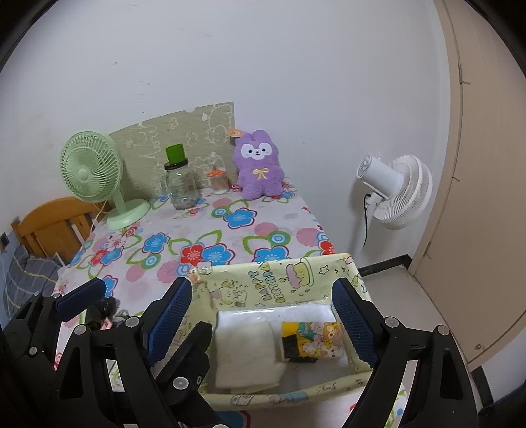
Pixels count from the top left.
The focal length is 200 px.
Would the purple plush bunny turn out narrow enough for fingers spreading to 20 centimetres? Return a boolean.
true
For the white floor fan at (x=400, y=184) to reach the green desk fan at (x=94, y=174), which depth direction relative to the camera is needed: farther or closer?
closer
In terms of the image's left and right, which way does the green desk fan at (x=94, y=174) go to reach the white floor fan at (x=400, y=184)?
right
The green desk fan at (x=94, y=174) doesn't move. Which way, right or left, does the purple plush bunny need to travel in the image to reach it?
left
